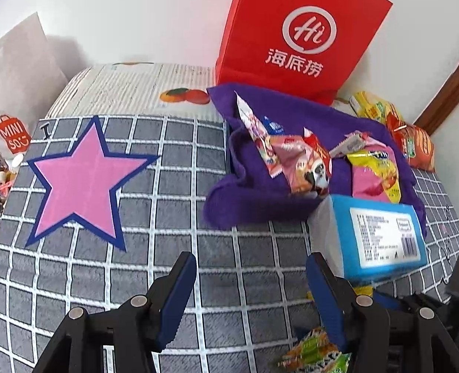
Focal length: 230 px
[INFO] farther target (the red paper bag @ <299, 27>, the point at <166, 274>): The red paper bag @ <299, 27>
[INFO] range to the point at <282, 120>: 13.6 in
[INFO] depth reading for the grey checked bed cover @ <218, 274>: 8.0 in
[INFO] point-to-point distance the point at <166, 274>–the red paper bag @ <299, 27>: 14.0 in
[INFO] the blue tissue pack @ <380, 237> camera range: 7.7 in
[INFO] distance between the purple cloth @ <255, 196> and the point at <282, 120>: 7.1 in
